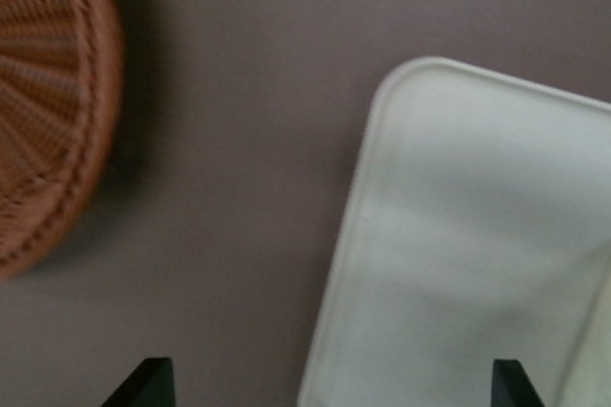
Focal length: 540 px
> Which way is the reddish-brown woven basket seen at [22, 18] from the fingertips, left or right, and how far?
My estimate is 19.6 cm to the left.
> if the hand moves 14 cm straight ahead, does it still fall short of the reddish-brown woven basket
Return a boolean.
True
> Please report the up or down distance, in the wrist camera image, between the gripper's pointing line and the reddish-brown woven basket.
12.8 cm up in the wrist view.
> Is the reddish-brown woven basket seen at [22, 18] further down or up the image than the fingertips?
The reddish-brown woven basket seen at [22, 18] is further up in the image.
